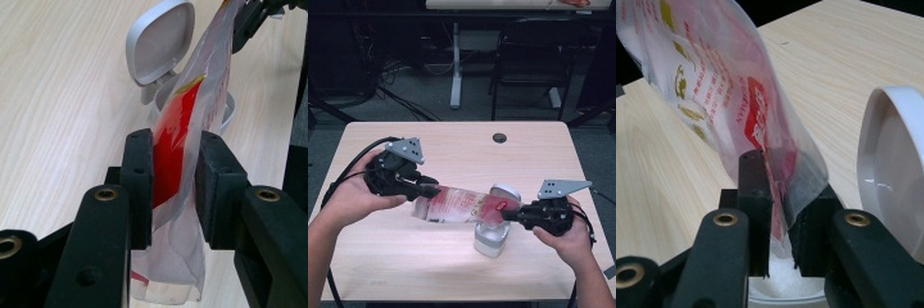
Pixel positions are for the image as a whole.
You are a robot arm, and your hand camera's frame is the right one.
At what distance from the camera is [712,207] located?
0.315 metres

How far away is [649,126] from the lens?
436 mm

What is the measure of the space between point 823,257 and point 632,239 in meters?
0.280

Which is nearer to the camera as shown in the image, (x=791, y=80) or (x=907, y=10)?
(x=791, y=80)

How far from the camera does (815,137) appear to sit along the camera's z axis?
1.208ft

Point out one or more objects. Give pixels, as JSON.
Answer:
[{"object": "small grey flip-lid plastic container", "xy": [786, 291]}]

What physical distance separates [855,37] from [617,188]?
45.5 cm

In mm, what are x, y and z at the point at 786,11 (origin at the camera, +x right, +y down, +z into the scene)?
(82, -708, 1465)

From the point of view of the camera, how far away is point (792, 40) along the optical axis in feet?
1.811

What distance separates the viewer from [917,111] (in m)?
0.110

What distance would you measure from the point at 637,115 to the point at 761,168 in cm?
43.2

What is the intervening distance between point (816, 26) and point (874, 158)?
485 mm

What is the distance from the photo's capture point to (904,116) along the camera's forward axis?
109mm

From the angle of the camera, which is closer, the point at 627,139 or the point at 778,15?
the point at 627,139

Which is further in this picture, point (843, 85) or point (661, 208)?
point (843, 85)

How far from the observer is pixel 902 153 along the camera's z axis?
0.136 m

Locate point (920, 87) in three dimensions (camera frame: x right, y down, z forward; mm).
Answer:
(199, -89, 404)

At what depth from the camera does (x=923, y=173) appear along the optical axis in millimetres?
96
